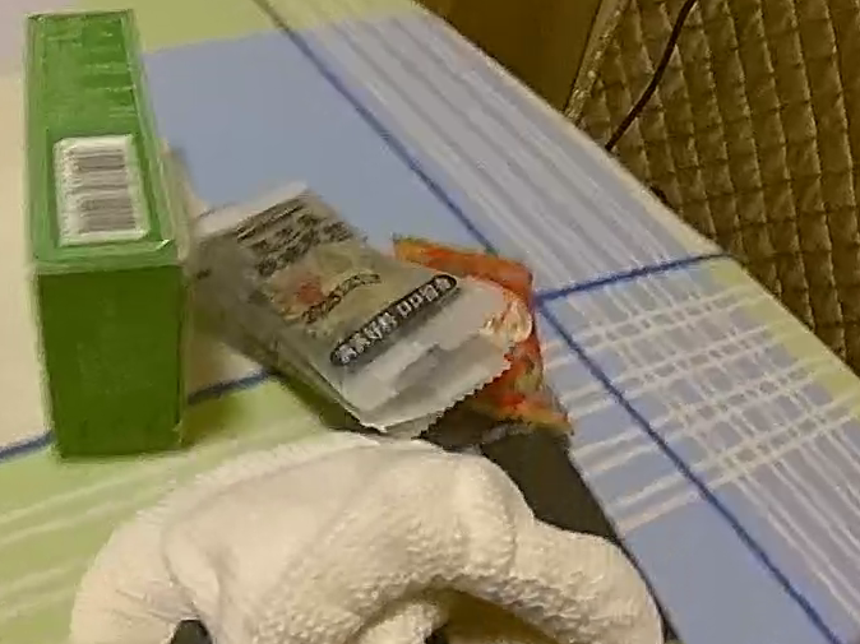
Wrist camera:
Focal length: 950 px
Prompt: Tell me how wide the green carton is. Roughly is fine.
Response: 3 cm

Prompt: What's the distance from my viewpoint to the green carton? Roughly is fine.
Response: 18 cm

